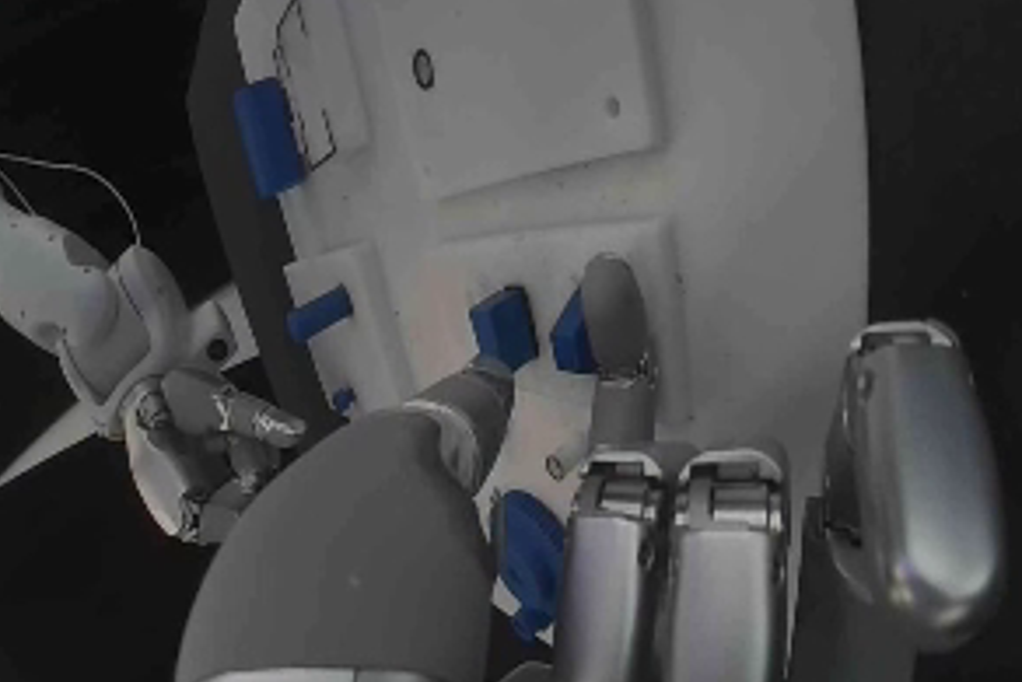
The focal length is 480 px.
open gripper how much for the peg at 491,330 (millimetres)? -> 21 millimetres
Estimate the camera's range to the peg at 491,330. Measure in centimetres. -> 15.3 centimetres
